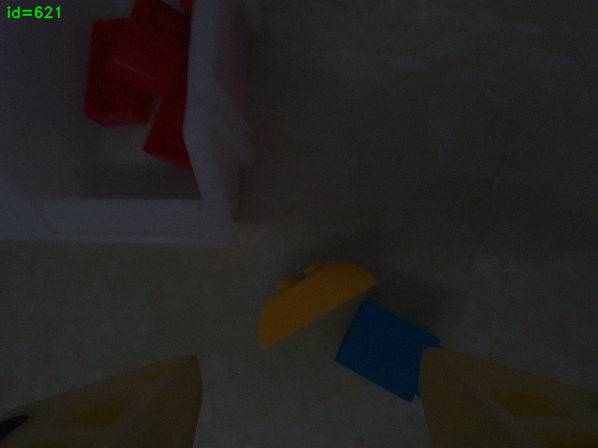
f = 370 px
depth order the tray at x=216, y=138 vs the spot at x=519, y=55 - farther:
spot at x=519, y=55
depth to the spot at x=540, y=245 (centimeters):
19.4
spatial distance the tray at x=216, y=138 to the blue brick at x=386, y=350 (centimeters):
12.3
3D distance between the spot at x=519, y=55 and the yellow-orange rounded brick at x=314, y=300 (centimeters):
18.3
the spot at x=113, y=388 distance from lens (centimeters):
7.3
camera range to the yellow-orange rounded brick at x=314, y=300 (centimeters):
17.8
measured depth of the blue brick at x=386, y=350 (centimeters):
16.9
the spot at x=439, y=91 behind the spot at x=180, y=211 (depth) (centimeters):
3.2
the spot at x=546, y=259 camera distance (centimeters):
19.2
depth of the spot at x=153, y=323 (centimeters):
22.4
